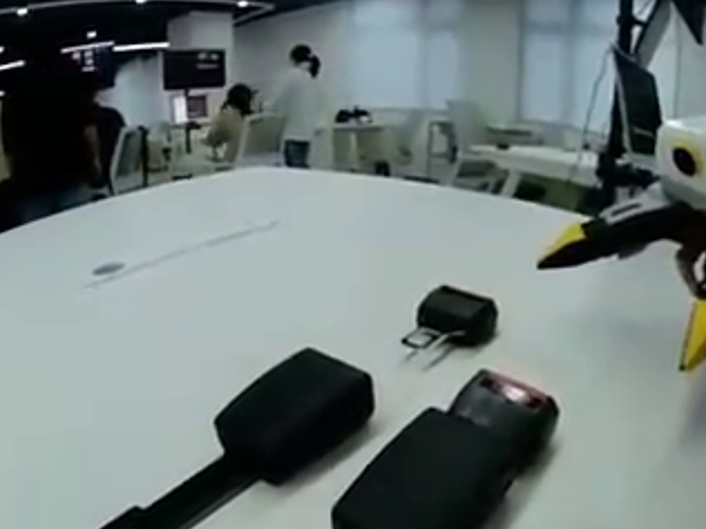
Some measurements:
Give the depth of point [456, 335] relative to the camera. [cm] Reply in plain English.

Seen from the camera, point [456, 335] lies at a depth of 33.6 cm.

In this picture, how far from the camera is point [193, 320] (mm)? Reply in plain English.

The camera is separated from point [193, 320] by 369 mm.

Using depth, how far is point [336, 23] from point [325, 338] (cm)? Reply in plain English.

Straight-line distance, point [336, 23] to point [325, 338]: 578.8 cm.

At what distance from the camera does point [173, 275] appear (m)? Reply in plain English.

The range from the camera to point [173, 275] is 0.465 m.

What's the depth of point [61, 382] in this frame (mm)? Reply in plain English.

Point [61, 382] is at a depth of 282 mm.

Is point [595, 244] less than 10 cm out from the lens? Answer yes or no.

No.

